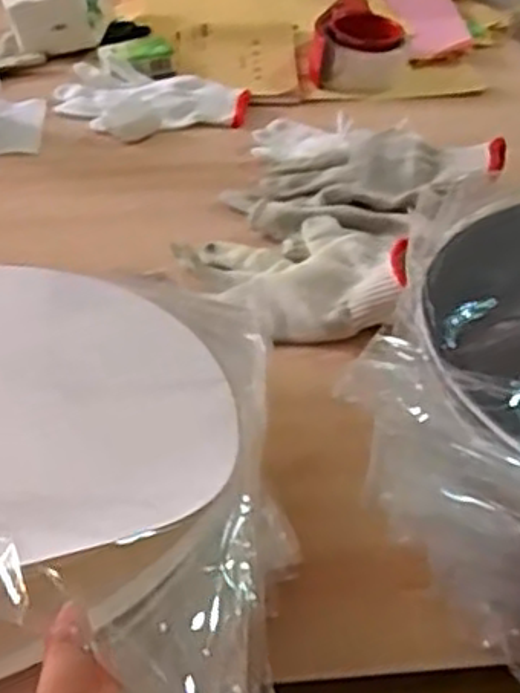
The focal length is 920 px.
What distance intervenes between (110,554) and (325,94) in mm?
730

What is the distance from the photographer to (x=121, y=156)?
0.83 meters

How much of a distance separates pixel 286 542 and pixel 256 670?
0.10 metres

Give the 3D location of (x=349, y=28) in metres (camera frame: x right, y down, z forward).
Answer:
(0.095, -0.339, 0.972)

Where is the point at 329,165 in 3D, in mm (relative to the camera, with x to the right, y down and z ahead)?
(58, -150, 761)

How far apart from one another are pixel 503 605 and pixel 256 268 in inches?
12.71

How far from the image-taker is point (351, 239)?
2.119 ft

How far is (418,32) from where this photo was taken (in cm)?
108.3

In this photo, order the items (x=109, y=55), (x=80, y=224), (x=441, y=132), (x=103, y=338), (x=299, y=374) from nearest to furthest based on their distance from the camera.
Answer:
1. (x=103, y=338)
2. (x=299, y=374)
3. (x=80, y=224)
4. (x=441, y=132)
5. (x=109, y=55)

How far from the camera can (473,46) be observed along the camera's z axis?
106.5 cm

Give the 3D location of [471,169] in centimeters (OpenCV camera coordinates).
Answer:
(17.0, -14.3, 74.0)

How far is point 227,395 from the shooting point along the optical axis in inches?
17.33

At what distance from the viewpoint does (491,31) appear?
1.11m

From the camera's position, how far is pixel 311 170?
76.5 centimetres

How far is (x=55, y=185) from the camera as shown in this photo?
773 millimetres

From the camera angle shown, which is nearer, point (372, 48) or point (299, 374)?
point (299, 374)

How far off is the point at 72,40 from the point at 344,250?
0.56m

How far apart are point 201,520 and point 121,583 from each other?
4.2 cm

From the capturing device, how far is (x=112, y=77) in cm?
95.2

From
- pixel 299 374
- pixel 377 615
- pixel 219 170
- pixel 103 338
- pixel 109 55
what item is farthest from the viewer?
pixel 109 55

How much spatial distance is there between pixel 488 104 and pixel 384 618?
0.68 metres

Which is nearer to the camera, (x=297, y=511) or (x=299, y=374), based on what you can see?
(x=297, y=511)
